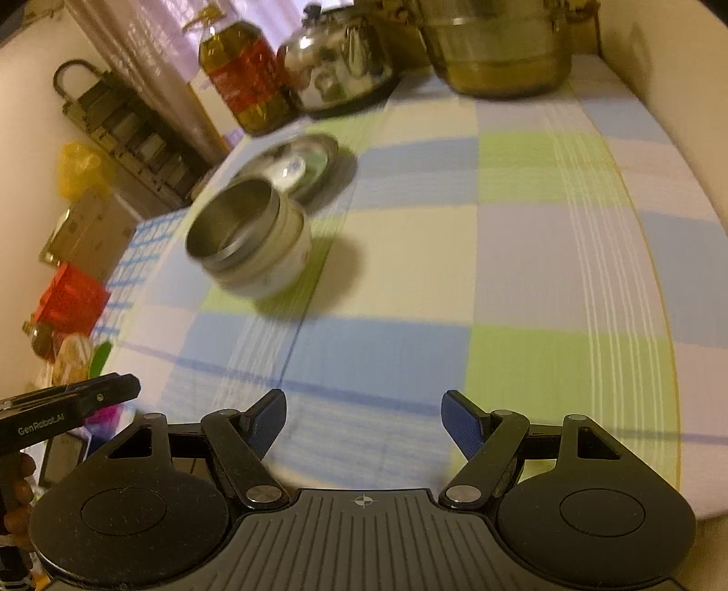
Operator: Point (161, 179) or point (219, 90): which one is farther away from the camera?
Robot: point (161, 179)
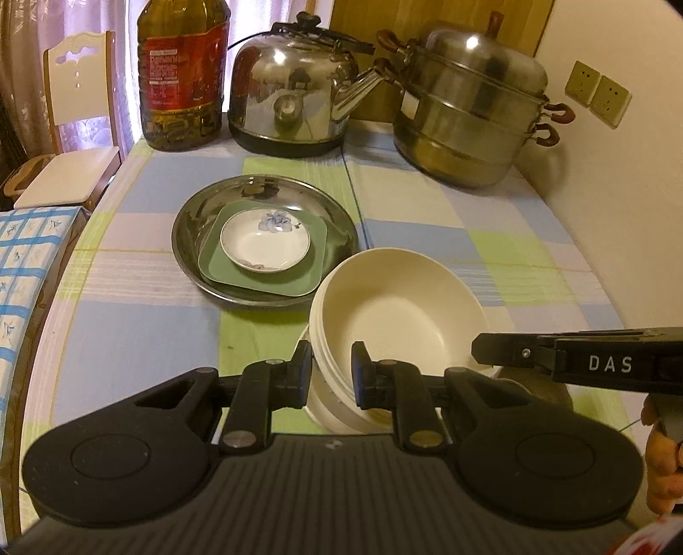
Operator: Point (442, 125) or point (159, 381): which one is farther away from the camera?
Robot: point (442, 125)
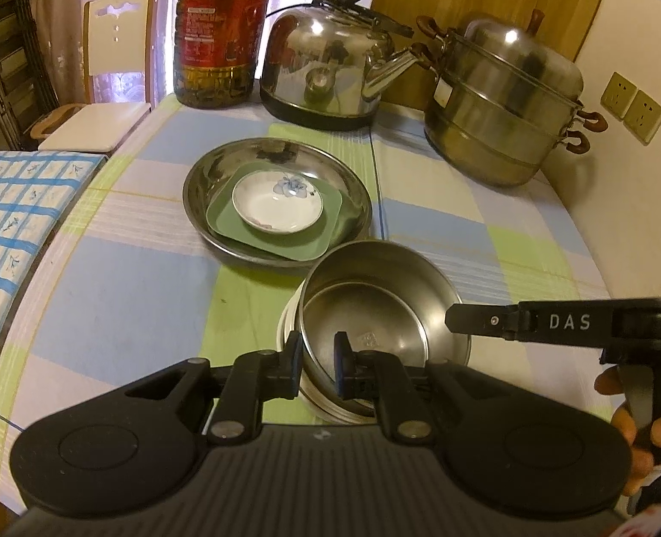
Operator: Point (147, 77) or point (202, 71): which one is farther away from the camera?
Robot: point (147, 77)
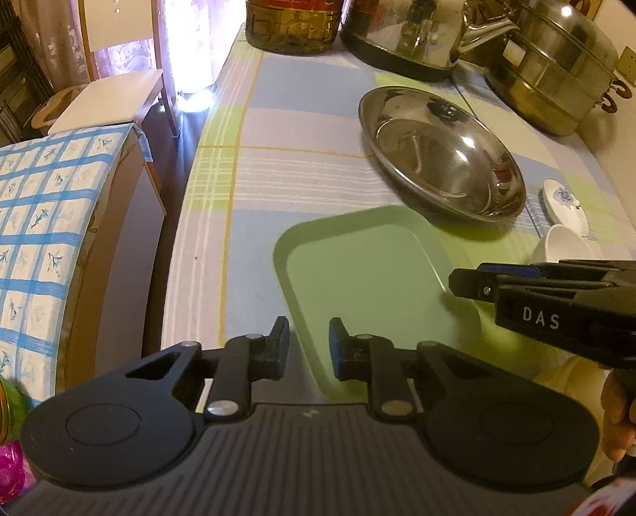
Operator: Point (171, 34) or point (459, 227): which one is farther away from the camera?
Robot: point (171, 34)
